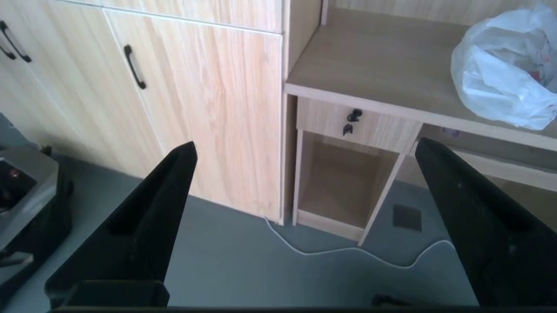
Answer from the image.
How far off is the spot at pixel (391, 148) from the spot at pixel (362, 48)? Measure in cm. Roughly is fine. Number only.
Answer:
26
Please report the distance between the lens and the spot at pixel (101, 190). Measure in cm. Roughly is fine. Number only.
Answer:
114
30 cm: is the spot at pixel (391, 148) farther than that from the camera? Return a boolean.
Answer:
true
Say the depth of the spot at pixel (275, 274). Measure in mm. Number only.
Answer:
967
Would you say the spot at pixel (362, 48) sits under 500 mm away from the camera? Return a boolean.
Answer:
false
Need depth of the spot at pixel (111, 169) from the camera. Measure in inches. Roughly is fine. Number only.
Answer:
47
